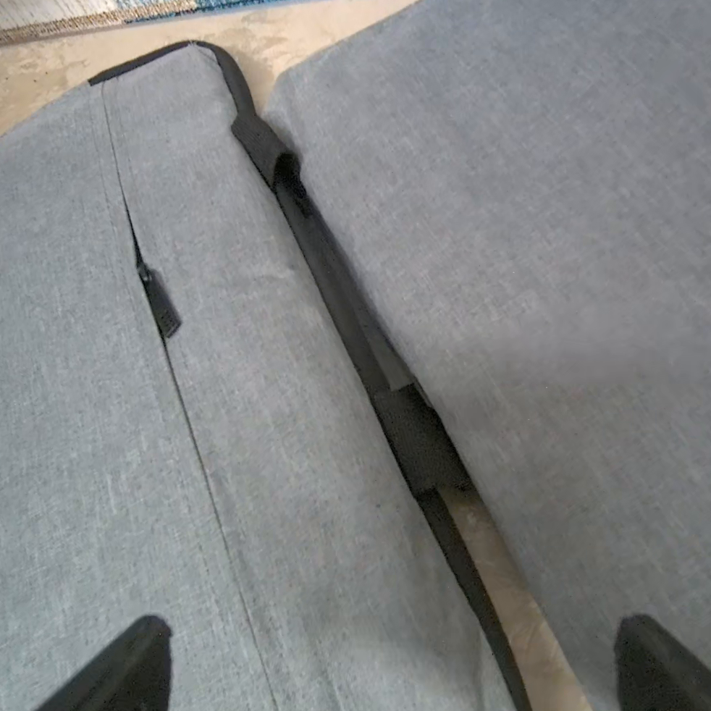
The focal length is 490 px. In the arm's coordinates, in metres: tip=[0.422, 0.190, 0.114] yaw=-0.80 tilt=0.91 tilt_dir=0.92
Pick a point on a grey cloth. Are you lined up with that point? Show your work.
Grey cloth: pixel (708, 207)
Where the gripper would land, going straight down: (436, 638)
Gap right in the picture ≈ 0.103 m
Gap up in the picture ≈ 0.130 m
Picture right, in the arm's axes = (cos(yaw), sin(yaw)) = (cos(-0.80), sin(-0.80)) = (0.697, -0.717)
Picture up, in the arm's axes = (-sin(yaw), cos(yaw)) = (0.717, 0.697)
Move = gap right × picture right + gap up × picture up = 0.103 × (0.697, -0.717) + 0.130 × (0.717, 0.697) = (0.165, 0.017) m
Goal = tip + move = (0.422, 0.190) + (0.165, 0.017) = (0.587, 0.207) m
Length of the move = √(0.165² + 0.017²) = 0.166 m
Lined up (within 0.02 m)? 0.166 ≥ 0.02, so no
